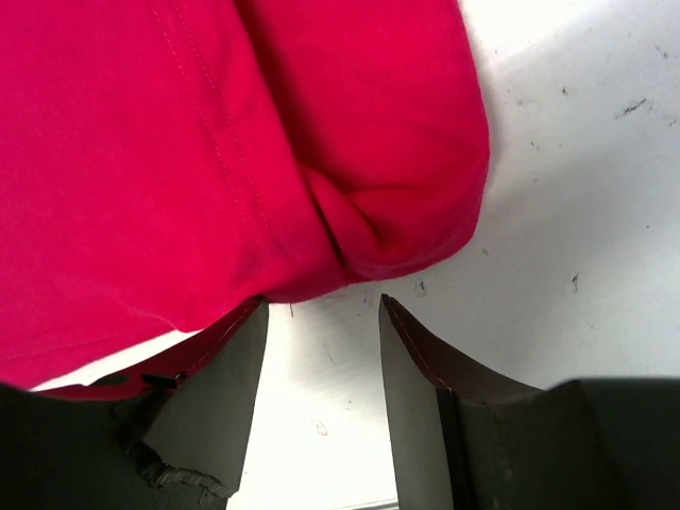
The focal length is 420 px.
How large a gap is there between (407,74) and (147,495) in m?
0.117

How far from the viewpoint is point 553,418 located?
37mm

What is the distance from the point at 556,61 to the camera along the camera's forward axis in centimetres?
11.2

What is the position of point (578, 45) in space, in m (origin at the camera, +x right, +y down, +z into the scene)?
(0.063, -0.057, 0.109)

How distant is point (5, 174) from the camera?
0.169 metres

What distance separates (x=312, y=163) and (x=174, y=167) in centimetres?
5.0

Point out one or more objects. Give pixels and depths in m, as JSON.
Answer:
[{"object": "folded hem", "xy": [383, 230], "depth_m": 0.131}]

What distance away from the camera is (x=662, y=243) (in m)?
0.126

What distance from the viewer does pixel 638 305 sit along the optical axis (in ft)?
0.447

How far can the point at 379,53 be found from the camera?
11.9 centimetres

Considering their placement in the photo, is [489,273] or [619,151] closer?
[619,151]

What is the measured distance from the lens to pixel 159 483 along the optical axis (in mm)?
67

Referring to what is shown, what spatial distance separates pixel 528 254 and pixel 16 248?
8.45 inches

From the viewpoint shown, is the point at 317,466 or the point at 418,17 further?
the point at 317,466

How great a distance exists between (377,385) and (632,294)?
10.1cm

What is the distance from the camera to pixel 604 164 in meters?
0.120

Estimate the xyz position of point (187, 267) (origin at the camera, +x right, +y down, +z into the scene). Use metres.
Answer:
(-0.060, 0.002, 0.164)

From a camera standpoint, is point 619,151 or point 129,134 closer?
point 619,151
